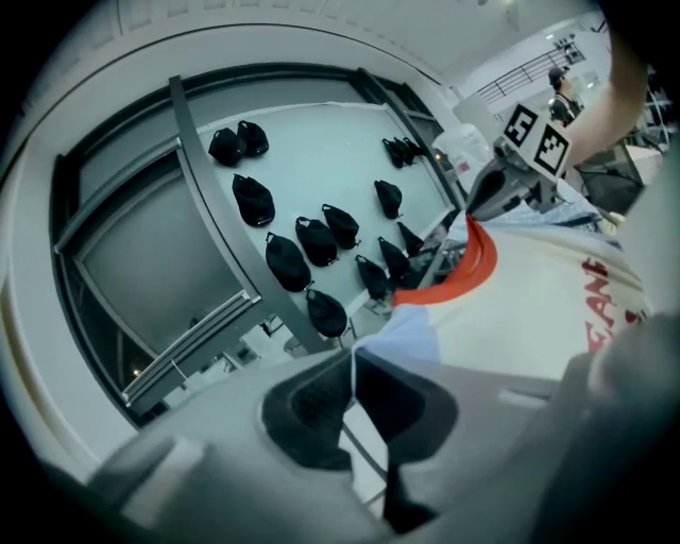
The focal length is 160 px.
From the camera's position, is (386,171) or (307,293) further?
(386,171)

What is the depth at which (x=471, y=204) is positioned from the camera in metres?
0.217

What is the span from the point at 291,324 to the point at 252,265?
0.249 metres

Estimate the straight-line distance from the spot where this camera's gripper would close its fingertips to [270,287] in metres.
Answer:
0.493

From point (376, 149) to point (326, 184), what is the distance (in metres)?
0.573

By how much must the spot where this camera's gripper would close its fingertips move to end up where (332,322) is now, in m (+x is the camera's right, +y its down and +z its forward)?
(-0.073, 0.173, 0.540)

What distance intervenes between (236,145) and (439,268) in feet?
3.079

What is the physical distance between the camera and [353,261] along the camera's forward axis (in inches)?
32.09

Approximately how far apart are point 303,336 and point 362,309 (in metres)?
0.387

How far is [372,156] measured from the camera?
0.971 metres

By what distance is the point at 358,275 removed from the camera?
0.822 metres

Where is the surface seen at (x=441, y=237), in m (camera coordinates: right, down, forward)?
(0.946, -0.314, 1.476)

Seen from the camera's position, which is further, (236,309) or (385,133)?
(385,133)

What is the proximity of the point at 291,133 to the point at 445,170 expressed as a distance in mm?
1373

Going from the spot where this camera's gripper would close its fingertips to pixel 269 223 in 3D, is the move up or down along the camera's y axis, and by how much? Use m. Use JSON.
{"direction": "up", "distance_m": 0.248}

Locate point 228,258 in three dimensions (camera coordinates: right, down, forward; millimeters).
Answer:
(-409, -34, 481)

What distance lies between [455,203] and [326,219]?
4.349 feet

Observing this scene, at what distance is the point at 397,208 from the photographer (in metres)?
0.936

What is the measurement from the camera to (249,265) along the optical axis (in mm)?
495

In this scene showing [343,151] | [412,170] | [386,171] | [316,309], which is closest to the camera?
[316,309]

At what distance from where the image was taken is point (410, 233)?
0.977 m

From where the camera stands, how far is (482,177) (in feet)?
0.656

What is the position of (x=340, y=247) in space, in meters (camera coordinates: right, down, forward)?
(-0.033, -0.102, 0.754)

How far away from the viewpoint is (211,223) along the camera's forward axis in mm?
454

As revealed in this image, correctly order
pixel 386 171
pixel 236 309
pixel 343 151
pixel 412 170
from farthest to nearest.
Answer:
pixel 412 170 → pixel 386 171 → pixel 343 151 → pixel 236 309

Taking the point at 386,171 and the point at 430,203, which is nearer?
the point at 386,171

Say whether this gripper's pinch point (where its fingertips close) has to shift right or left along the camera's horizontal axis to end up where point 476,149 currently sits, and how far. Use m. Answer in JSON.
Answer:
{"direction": "right", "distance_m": 0.736}
